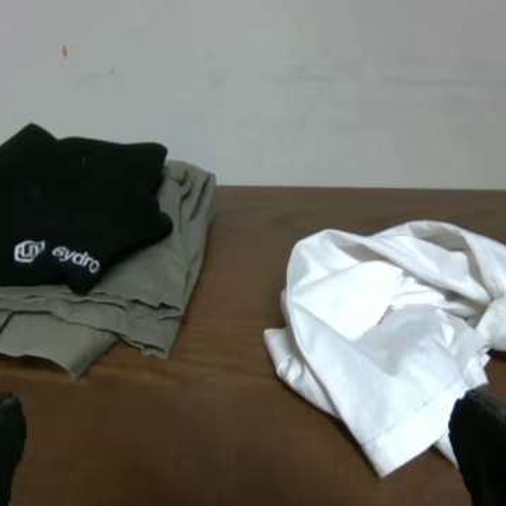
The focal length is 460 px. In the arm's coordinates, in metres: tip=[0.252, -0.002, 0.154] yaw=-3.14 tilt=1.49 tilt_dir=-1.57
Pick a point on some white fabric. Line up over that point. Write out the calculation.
White fabric: pixel (416, 295)
Spot straight below the gripper: below the image
Gap right in the image ≈ 0.138 m
Gap up in the image ≈ 0.221 m
Image right, in the arm's axes = (cos(yaw), sin(yaw)) = (cos(-3.14), sin(-3.14)) = (-1.000, -0.002)
Image up, in the arm's axes = (-sin(yaw), cos(yaw)) = (0.002, -1.000)
Move = gap right × image right + gap up × image up = 0.138 × (-1.000, -0.002) + 0.221 × (0.002, -1.000) = (-0.138, -0.221) m
Goal = tip + move = (0.252, -0.002) + (-0.138, -0.221) = (0.114, -0.223) m
Distance to move = √((-0.138)² + (-0.221)²) = 0.261 m
Lined up to begin with (within 0.02 m)? 0.261 ≥ 0.02, so no
